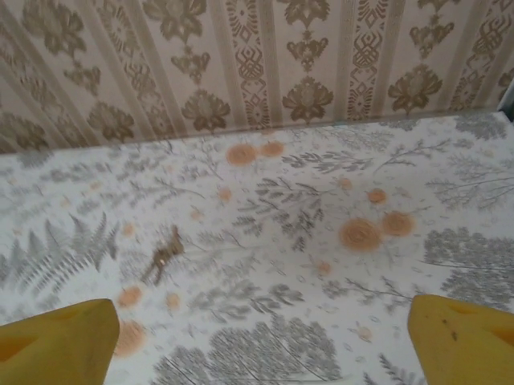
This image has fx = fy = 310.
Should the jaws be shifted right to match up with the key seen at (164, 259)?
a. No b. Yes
a
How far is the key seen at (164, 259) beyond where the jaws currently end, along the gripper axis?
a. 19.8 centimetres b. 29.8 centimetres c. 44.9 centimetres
a
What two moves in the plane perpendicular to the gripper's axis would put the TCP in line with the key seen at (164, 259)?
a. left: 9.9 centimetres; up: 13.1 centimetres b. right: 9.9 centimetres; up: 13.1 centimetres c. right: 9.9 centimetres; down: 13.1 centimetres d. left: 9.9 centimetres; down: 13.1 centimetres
d
